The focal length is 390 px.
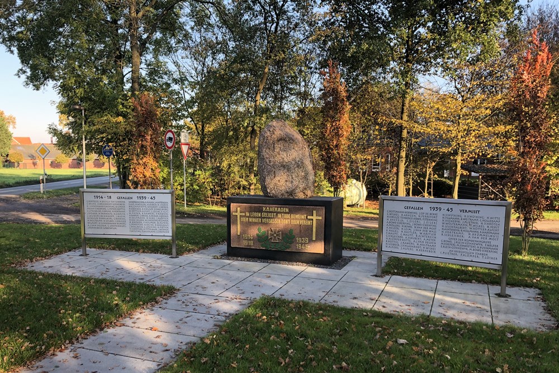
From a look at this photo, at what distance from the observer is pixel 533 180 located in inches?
331

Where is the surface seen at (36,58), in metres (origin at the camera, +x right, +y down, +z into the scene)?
(-10.50, -5.52, 16.72)

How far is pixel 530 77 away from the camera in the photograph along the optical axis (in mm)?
8203

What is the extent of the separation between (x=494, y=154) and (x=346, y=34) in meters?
8.50

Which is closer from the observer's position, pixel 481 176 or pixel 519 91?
pixel 519 91

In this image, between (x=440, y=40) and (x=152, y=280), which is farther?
(x=440, y=40)

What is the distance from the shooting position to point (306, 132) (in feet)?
67.0

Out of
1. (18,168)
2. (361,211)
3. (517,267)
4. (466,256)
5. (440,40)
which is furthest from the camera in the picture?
(18,168)

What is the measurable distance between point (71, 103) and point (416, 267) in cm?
1714

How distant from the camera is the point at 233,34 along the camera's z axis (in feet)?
64.5

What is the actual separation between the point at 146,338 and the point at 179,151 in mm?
17197

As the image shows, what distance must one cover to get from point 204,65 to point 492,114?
17.9 meters

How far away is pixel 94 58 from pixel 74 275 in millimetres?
14423

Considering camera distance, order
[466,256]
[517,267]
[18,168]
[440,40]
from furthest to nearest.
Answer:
[18,168], [440,40], [517,267], [466,256]

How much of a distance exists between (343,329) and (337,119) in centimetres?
1125

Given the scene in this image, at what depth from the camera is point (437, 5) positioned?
50.4ft

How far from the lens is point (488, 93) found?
57.4 ft

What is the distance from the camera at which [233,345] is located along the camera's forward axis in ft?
13.2

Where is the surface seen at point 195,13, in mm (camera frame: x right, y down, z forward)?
(-4338, -8907, 19984)

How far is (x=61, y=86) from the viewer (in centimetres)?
1733

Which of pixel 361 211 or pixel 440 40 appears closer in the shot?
pixel 440 40

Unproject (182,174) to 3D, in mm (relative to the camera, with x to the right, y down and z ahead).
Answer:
(-5553, -704, 22188)

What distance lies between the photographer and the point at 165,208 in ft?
26.6
